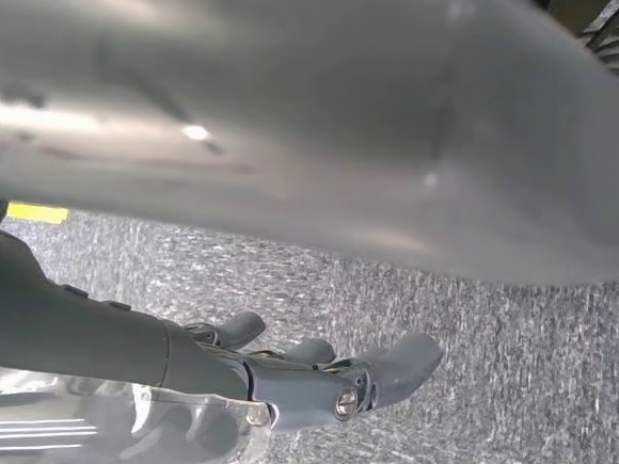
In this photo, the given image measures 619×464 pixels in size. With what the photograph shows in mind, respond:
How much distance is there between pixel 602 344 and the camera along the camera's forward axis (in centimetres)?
33.2

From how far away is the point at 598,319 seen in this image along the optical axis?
0.34 metres

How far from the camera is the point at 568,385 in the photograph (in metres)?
0.34

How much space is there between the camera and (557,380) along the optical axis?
13.57 inches

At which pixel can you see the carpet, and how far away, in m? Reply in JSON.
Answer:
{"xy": [526, 397], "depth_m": 0.355}
